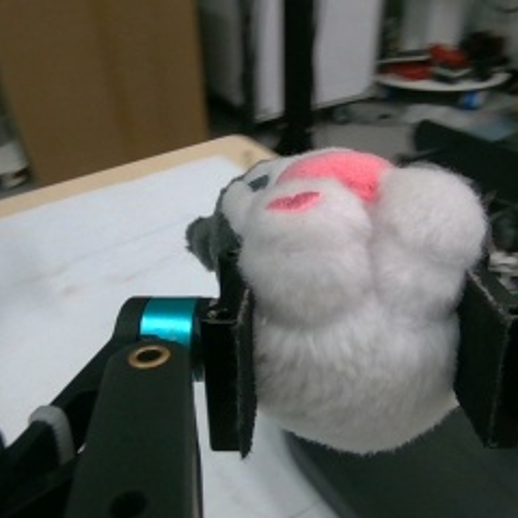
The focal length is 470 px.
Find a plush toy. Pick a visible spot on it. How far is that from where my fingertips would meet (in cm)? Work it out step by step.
Where the fingertips would meet: pixel (337, 294), depth ~ 11.2 cm
Plush toy: pixel (355, 232), depth ~ 8.9 cm
Ahead = object depth - fingertip depth = 8.9 - 11.2 = -2.3 cm
Right of the fingertips ~ 0.2 cm
Down from the fingertips ~ -1.3 cm
Distance = sqrt(ahead**2 + right**2 + down**2) = sqrt((-2.3)**2 + 0.2**2 + (-1.3)**2) = 2.6 cm
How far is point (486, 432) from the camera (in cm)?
8.4
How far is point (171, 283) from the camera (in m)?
0.448
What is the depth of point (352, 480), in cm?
29.4
